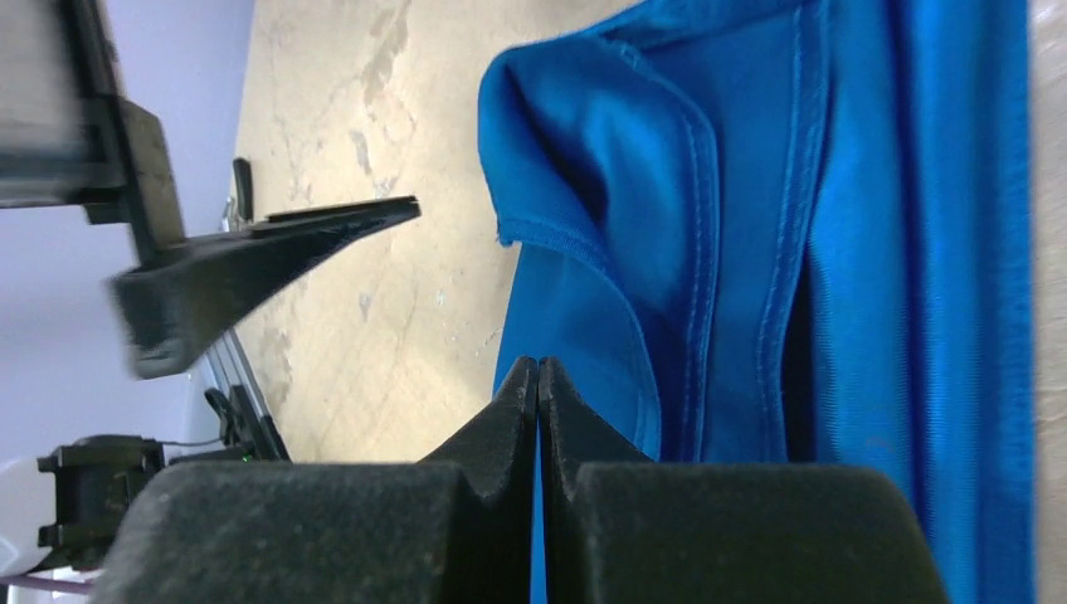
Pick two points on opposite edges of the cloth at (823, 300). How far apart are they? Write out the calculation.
True size ≈ 14.2 cm
Edges: (510, 303), (1029, 299)
Size in the image = √((1029 - 510)² + (303 - 299)²) = 519 px
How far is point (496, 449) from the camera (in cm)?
8.3
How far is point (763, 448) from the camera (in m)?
0.138
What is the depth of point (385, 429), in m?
0.315
